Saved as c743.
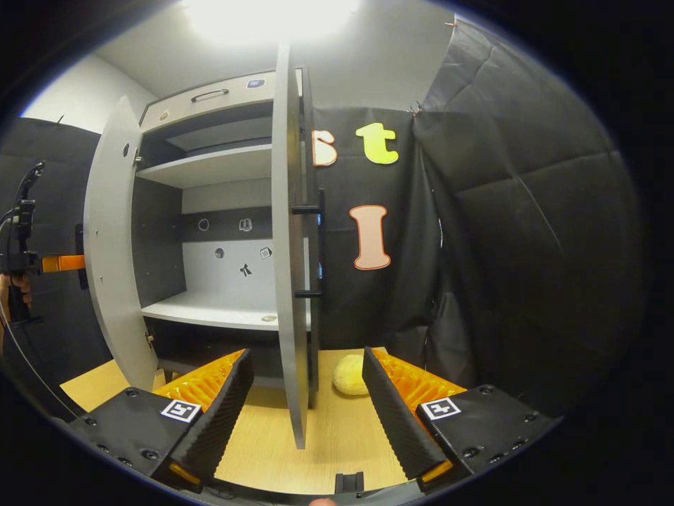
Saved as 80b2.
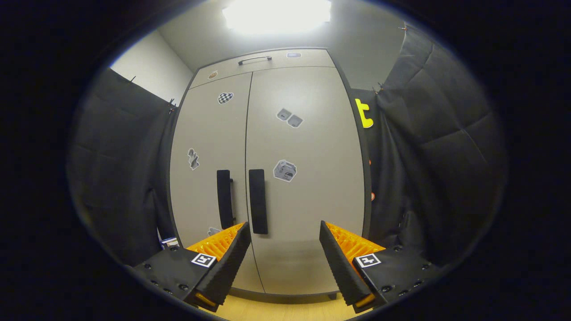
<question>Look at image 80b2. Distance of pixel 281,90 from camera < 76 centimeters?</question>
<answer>yep</answer>
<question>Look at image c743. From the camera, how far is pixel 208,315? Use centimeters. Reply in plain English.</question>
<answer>47.4 centimeters.</answer>
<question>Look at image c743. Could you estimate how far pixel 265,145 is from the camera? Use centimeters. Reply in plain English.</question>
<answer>About 40.4 centimeters.</answer>
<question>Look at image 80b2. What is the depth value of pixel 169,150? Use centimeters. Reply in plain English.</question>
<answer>It's roughly 32.1 centimeters from the lens.</answer>
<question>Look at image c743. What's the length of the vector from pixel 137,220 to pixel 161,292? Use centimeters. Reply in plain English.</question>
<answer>Best guess: 27.0 centimeters.</answer>
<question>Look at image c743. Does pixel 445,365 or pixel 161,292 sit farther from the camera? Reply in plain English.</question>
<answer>I'd go with pixel 445,365.</answer>
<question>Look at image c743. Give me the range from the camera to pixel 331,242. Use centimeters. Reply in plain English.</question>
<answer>Roughly 97.5 centimeters.</answer>
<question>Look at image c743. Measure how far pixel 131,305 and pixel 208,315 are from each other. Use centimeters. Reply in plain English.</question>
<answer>Approximately 23.3 centimeters.</answer>
